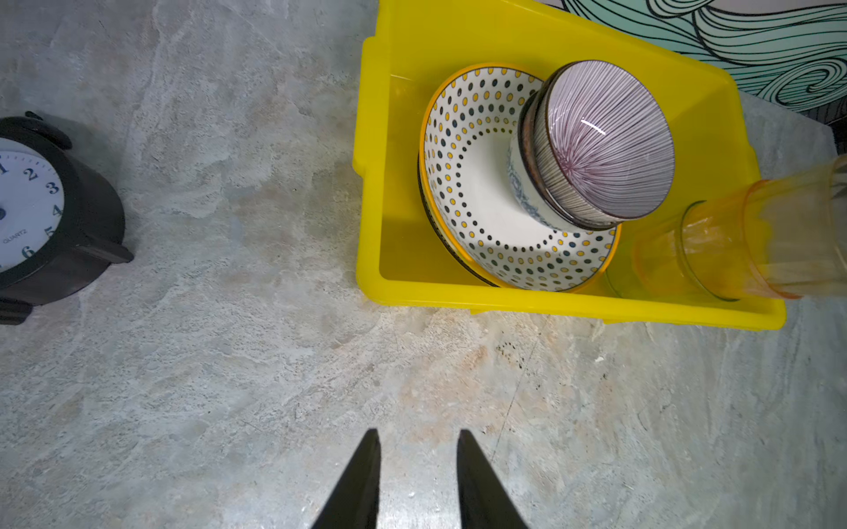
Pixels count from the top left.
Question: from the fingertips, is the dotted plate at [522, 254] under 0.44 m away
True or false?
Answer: true

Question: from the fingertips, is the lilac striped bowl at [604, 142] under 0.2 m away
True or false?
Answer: false

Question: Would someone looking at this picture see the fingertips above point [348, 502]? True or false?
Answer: true

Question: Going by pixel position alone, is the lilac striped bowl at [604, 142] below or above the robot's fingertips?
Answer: above

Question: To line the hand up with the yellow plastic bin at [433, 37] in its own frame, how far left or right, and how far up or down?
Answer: 0.019 m right, then 0.144 m up

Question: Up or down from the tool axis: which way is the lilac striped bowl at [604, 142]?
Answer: up

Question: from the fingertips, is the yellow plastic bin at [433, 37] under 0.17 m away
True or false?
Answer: false

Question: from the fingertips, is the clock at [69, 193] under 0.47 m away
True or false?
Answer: true

